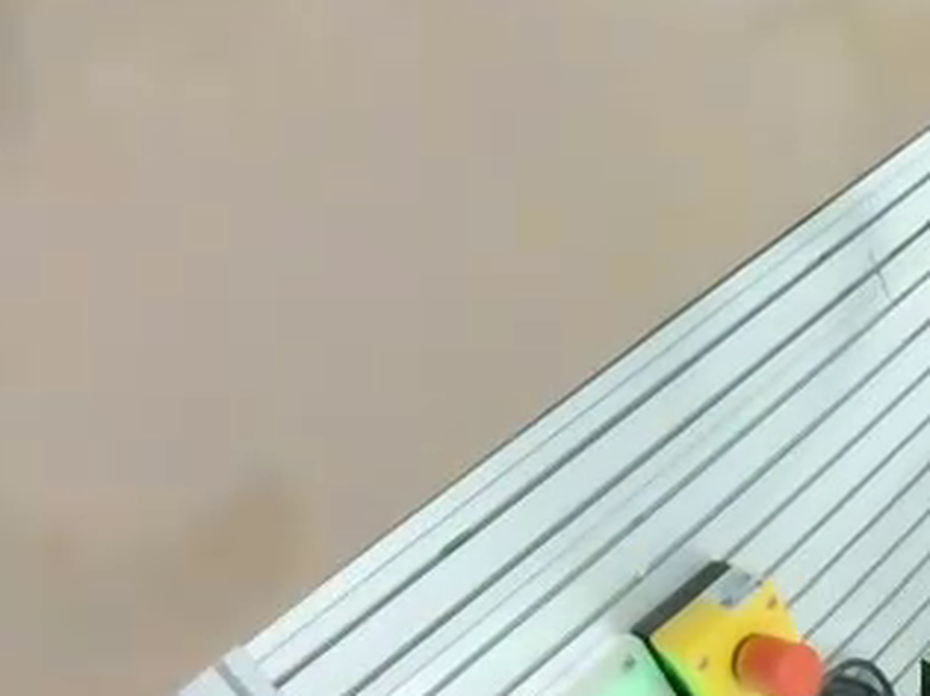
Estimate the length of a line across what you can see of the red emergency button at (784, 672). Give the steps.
True size ≈ 4.8 cm
Edge pixels: (737, 661), (820, 681)
Size in the image = √((820 − 737)² + (681 − 661)²) = 85 px
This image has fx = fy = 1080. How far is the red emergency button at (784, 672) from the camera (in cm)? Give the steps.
Depth = focal length × true size / size in the image = 1080 × 4.8 / 85 = 61.0 cm
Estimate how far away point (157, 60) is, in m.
0.346
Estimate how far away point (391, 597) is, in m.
0.558
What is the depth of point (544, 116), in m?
0.430
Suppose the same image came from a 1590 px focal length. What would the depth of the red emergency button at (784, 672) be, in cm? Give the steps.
Depth = focal length × true size / size in the image = 1590 × 4.8 / 85 = 89.8 cm
